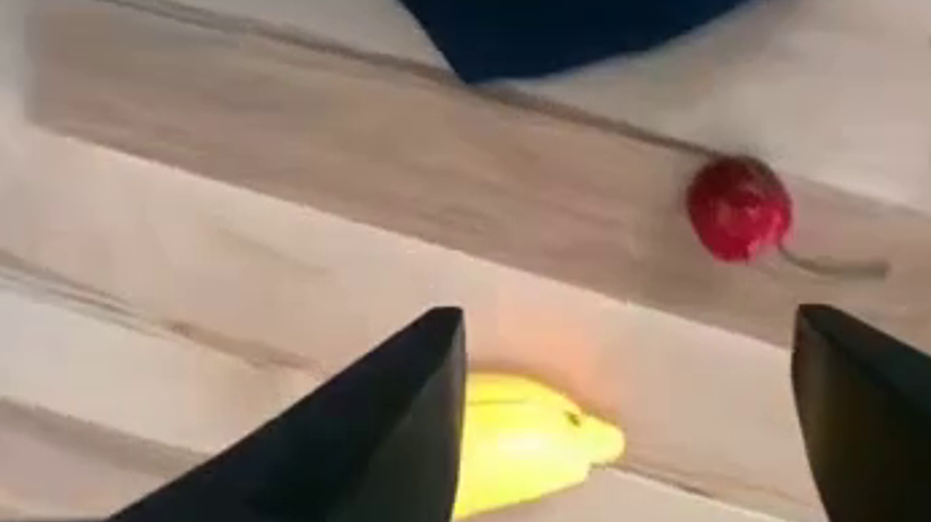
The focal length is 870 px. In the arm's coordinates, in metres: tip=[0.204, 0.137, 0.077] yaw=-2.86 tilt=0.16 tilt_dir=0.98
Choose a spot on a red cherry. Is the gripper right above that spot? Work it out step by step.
Red cherry: pixel (741, 211)
Spot straight below the gripper: (660, 91)
Error right in the image ≈ 0.019 m
Error up in the image ≈ -0.021 m
Image right, in the arm's axes = (cos(yaw), sin(yaw)) = (cos(-2.86), sin(-2.86)) = (-0.961, -0.278)
Image up, in the arm's axes = (-sin(yaw), cos(yaw)) = (0.278, -0.961)
Move = error right × image right + error up × image up = 0.019 × (-0.961, -0.278) + (-0.021) × (0.278, -0.961) = (-0.024, 0.015) m
Goal = tip + move = (0.204, 0.137) + (-0.024, 0.015) = (0.180, 0.152) m
Length of the move = √((-0.024)² + 0.015²) = 0.028 m
Lined up (within 0.02 m)? 0.028 ≥ 0.02, so no
